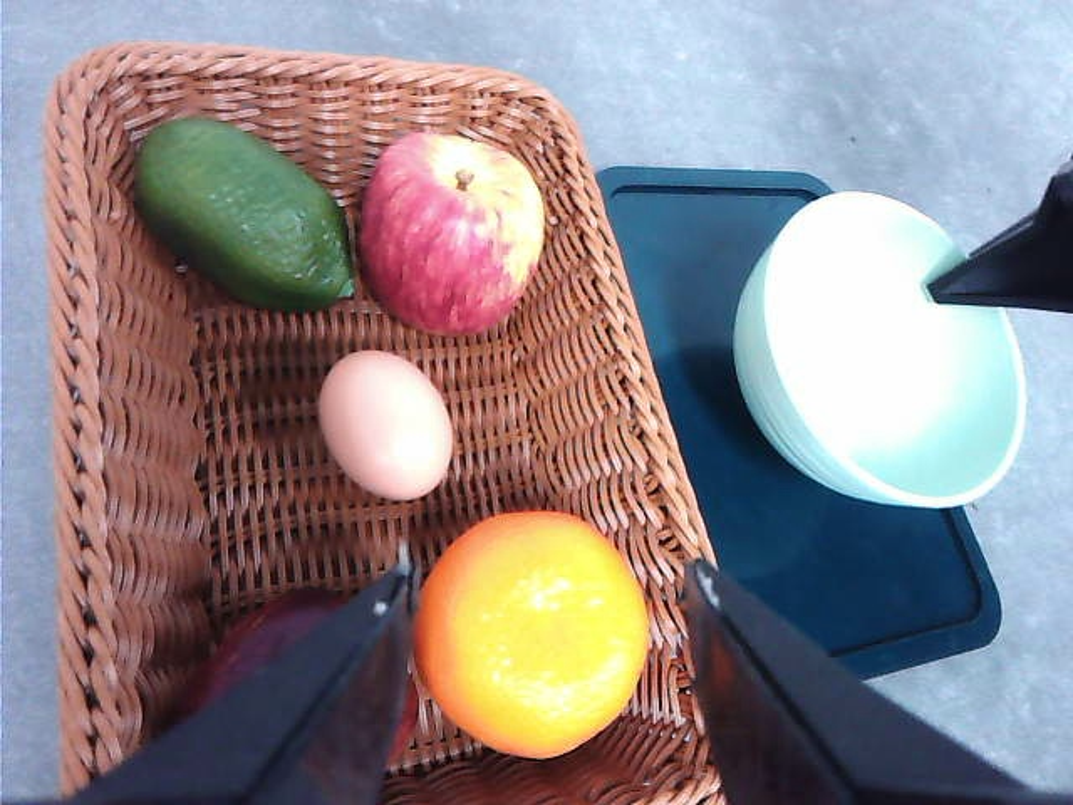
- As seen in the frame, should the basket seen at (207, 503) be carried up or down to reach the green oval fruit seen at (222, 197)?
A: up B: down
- A: up
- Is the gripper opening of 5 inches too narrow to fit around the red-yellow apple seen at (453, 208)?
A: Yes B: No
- B: No
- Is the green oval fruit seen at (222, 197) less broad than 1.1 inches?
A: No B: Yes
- A: No
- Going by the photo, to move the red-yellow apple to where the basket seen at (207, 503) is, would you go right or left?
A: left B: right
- A: left
